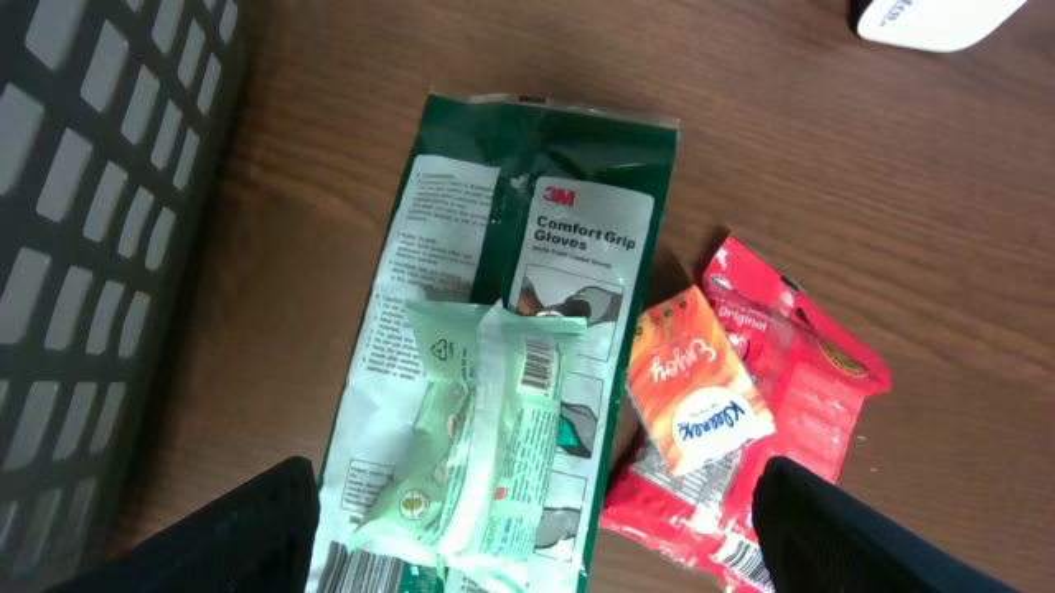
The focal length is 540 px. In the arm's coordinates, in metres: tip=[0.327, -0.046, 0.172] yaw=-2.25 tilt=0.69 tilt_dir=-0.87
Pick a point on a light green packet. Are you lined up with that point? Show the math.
Light green packet: pixel (455, 511)
Going straight down, the gripper lands at: (479, 447)
Gap right in the image ≈ -0.008 m
Gap up in the image ≈ -0.026 m
Image right, in the arm's axes = (cos(yaw), sin(yaw)) = (cos(-2.25), sin(-2.25)) = (-0.628, -0.778)
Image up, in the arm's axes = (-sin(yaw), cos(yaw)) = (0.778, -0.628)
Move = gap right × image right + gap up × image up = -0.008 × (-0.628, -0.778) + (-0.026) × (0.778, -0.628) = (-0.015, 0.023) m
New position = tip + move = (0.327, -0.046) + (-0.015, 0.023) = (0.312, -0.023) m
Distance to move = √((-0.015)² + 0.023²) = 0.027 m
Lined up (within 0.02 m)? 0.027 ≥ 0.02, so no
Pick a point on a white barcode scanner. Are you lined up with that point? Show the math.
White barcode scanner: pixel (932, 25)
Going straight down, the gripper lands at: (479, 447)
Gap right in the image ≈ 0.275 m
Gap up in the image ≈ 0.254 m
Image right, in the arm's axes = (cos(yaw), sin(yaw)) = (cos(-2.25), sin(-2.25)) = (-0.628, -0.778)
Image up, in the arm's axes = (-sin(yaw), cos(yaw)) = (0.778, -0.628)
Move = gap right × image right + gap up × image up = 0.275 × (-0.628, -0.778) + 0.254 × (0.778, -0.628) = (0.025, -0.373) m
New position = tip + move = (0.327, -0.046) + (0.025, -0.373) = (0.352, -0.419) m
Distance to move = √(0.025² + (-0.373)²) = 0.374 m
Lined up (within 0.02 m)? 0.374 ≥ 0.02, so no
